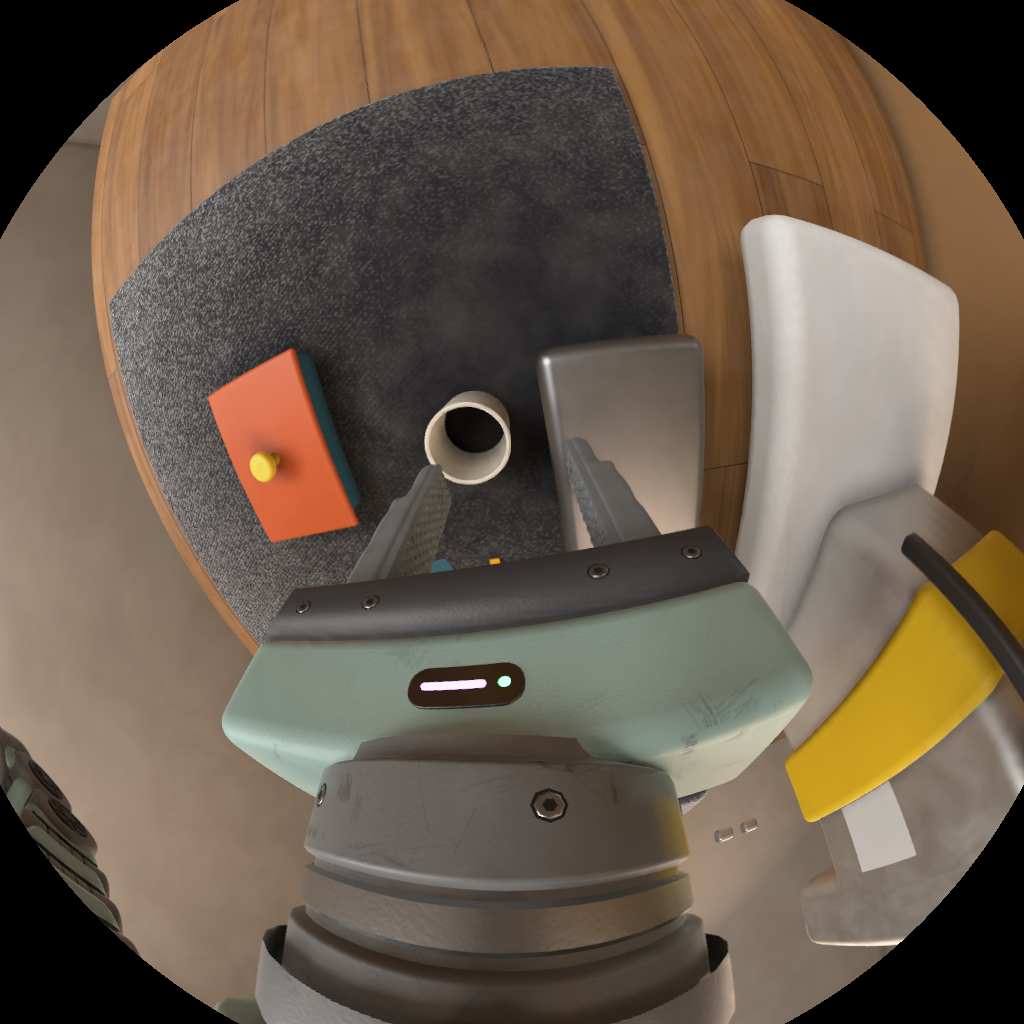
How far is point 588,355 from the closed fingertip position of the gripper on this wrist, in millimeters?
122

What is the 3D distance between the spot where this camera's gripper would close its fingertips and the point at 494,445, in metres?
0.16

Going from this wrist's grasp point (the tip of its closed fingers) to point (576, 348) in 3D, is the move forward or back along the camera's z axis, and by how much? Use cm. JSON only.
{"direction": "forward", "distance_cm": 5.2}

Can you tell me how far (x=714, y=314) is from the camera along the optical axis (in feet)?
0.91

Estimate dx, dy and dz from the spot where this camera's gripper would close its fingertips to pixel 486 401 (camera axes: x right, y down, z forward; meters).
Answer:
(-0.018, -0.069, 0.093)

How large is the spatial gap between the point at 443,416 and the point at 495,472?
0.259 ft

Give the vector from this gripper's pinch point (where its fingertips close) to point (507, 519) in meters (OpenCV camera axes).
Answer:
(-0.002, 0.030, 0.196)

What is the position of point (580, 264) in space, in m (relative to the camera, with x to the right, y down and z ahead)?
(0.061, -0.220, 0.253)

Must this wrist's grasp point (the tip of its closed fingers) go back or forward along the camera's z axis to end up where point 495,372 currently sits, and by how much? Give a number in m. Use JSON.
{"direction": "forward", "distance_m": 0.120}

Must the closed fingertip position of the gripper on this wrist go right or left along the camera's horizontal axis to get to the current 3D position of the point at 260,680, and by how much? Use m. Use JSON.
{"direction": "left", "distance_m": 0.049}

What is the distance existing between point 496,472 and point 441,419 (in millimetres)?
76

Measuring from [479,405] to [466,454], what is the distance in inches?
3.36

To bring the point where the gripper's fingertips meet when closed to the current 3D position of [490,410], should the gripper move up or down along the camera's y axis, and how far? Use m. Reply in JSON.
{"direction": "up", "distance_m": 0.057}

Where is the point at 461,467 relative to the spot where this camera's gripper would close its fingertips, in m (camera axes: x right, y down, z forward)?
(-0.042, -0.019, 0.125)

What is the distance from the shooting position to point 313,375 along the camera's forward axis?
0.952ft

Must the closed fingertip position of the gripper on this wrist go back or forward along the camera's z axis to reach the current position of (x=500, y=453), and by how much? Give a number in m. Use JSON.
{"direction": "forward", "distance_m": 0.121}

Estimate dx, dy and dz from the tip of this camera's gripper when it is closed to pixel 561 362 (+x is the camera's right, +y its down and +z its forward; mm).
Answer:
(39, -88, 53)

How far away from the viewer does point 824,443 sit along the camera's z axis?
22.4 centimetres

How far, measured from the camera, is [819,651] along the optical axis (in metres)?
0.28

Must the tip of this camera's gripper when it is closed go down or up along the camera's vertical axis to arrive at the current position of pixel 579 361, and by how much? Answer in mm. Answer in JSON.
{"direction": "up", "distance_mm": 89}
